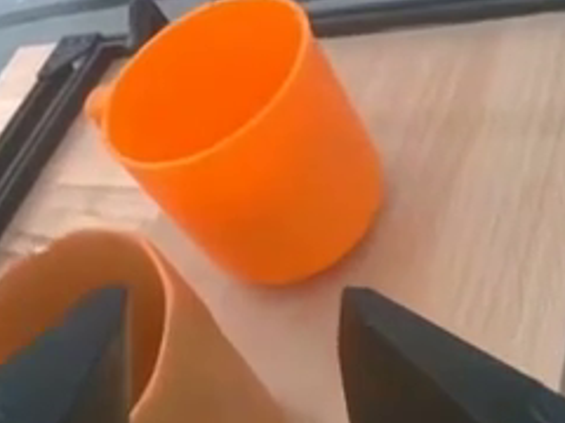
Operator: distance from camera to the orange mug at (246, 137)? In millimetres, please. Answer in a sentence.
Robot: That's 256 millimeters.
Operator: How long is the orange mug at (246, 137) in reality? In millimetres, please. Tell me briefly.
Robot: Probably 120 millimeters.
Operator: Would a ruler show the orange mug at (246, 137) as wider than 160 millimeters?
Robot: no
